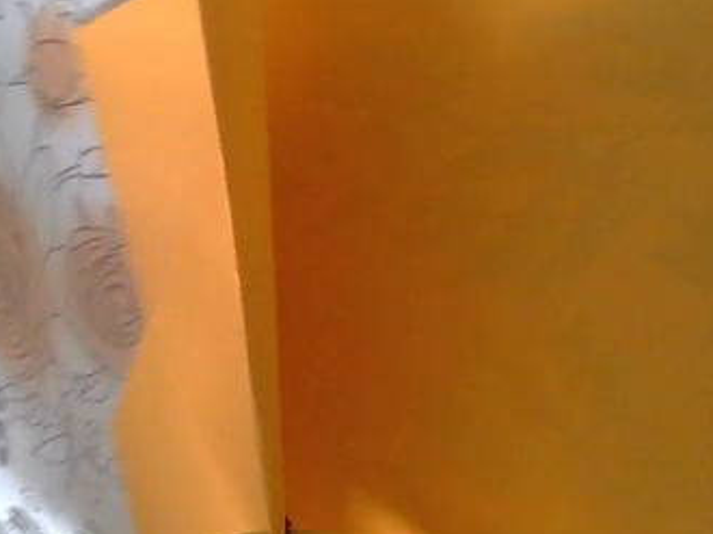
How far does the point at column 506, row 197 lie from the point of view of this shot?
8.1 centimetres
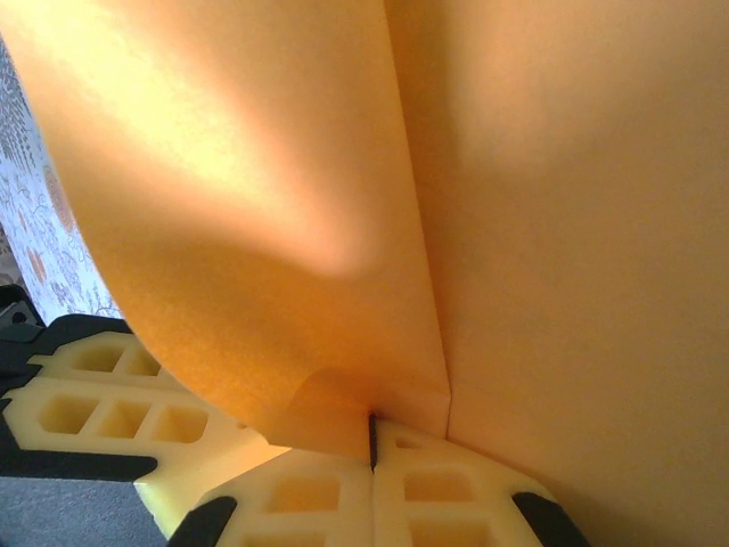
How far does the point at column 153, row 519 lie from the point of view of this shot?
8.9 centimetres
